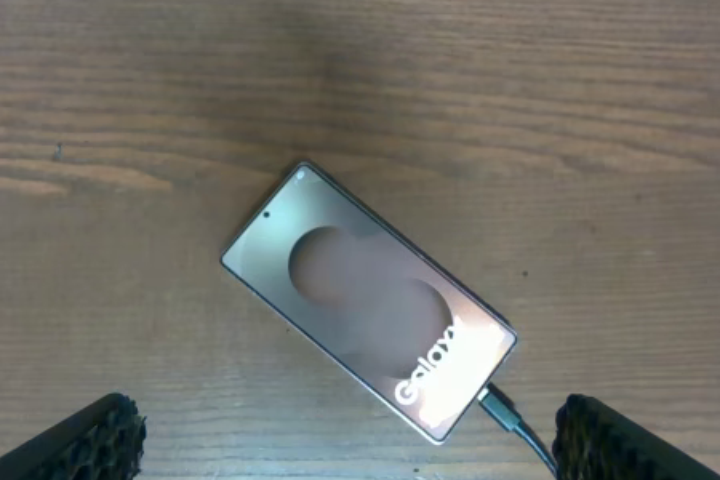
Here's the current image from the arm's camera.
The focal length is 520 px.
What width must the gripper clear to close on the phone in centimeters?

~7.8 cm

Compute the depth of the phone in camera coordinates. [centimeters]

~29.4 cm

What would a ruler say the phone is, lengthwise in centimeters?

~16.1 cm

